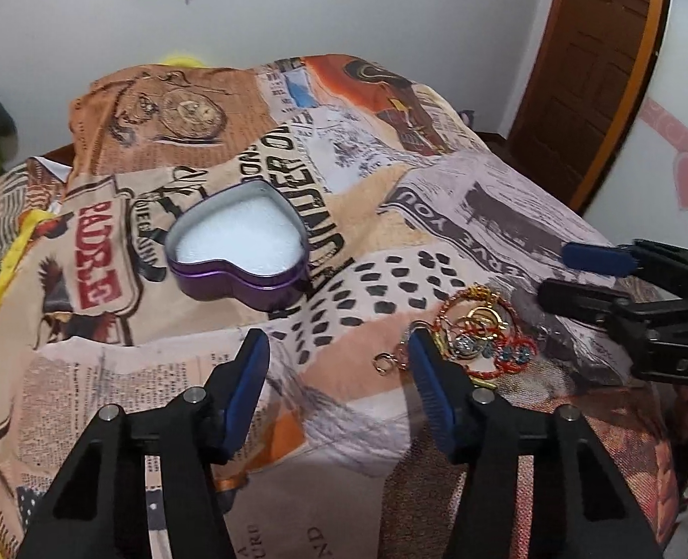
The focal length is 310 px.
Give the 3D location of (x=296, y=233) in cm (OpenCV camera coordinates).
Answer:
(-3.3, -3.1, 20.8)

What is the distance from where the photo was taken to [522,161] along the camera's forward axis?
1759mm

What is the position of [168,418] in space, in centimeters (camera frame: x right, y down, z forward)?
(-4.6, 3.8, 6.6)

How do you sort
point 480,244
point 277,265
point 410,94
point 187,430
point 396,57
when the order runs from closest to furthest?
1. point 187,430
2. point 277,265
3. point 480,244
4. point 410,94
5. point 396,57

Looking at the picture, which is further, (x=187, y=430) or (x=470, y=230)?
(x=470, y=230)

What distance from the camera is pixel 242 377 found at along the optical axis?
0.088 meters

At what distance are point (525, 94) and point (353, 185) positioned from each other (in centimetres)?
210.2

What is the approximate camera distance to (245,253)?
0.646 feet

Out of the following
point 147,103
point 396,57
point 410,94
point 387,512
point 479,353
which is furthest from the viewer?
point 396,57

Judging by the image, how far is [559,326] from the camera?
0.524 ft

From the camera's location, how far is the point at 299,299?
0.673 ft

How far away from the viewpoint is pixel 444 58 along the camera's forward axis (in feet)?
4.320

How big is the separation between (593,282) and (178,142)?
1.818ft

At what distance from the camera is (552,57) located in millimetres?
1208

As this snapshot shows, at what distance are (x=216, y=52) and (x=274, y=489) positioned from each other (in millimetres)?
1420

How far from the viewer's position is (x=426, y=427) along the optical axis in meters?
0.115

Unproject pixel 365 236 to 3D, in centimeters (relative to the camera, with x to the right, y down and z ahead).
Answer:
(1.4, -3.0, 20.9)

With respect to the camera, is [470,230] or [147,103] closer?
[470,230]

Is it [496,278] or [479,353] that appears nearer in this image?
[479,353]

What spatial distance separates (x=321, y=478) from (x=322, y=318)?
3.39 inches

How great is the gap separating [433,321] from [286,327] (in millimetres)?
91

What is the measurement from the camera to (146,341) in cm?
17.3

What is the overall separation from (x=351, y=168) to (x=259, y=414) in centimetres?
24.1
